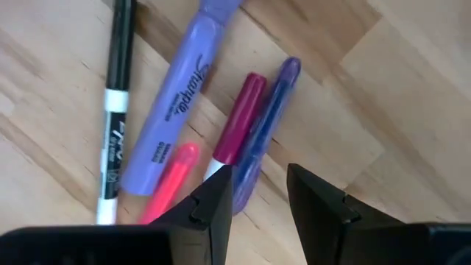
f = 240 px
- Please state the horizontal and vertical adjustment that aligns the gripper's axis with the purple highlighter at pixel (190, 65). Report lengths in centimeters. Reply in plain English.
- The gripper is lined up with the purple highlighter at pixel (190, 65) once it moves 3.3 cm to the left and 4.6 cm up.
- Which side would I find the red marker at pixel (184, 161) on relative to my fingers, left or right? Reply in plain English.
- In this image, the red marker at pixel (184, 161) sits on the gripper's left.
- What's the camera's distance to the red marker at pixel (184, 161)? Report lengths in centimeters. Reply in plain English.
- The red marker at pixel (184, 161) is at a depth of 12.5 cm.
- How much farther forward along the gripper's pointing direction is the purple highlighter at pixel (190, 65) than the fingertips? Report lengths in centimeters. Reply in plain English.
- Moving straight along its axis, the tool tip reaches the level of the purple highlighter at pixel (190, 65) after 1.8 cm.
